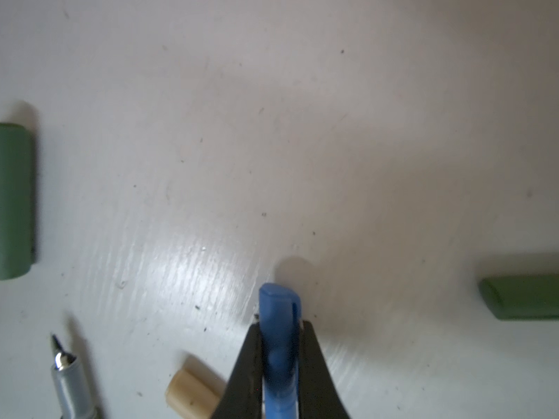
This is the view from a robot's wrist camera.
From pixel [460, 110] to the tan cap located at [192, 395] it is 149 mm.
Of the tan cap located at [192, 395] and pixel [540, 82], the one farther from the camera is the tan cap located at [192, 395].
From the camera's viewpoint, the closer of pixel [112, 330] and the blue pen cap located at [279, 311] is the blue pen cap located at [279, 311].
Taking depth into account, the blue pen cap located at [279, 311] and pixel [55, 259] are 99 mm apart.
In the depth comparison of pixel [460, 110] and pixel [200, 340], the closer one is pixel [460, 110].
The direct distance between pixel [540, 82] and pixel [7, 384] works out to 256 mm.
